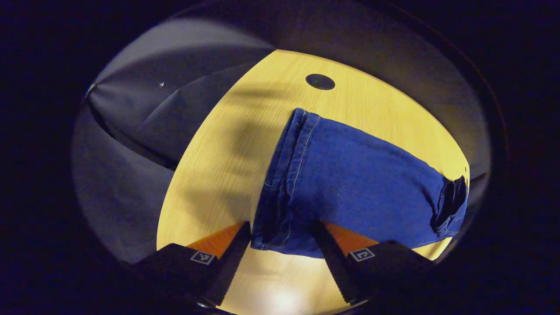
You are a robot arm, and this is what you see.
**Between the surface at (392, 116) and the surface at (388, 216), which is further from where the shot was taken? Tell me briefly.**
It's the surface at (392, 116).

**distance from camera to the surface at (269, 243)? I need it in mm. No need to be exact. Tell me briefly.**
Estimated at 121 mm.

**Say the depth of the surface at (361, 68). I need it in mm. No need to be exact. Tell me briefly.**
Roughly 215 mm from the viewpoint.

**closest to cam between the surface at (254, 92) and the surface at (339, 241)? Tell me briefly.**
The surface at (339, 241).

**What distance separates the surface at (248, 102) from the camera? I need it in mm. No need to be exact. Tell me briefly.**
About 177 mm.

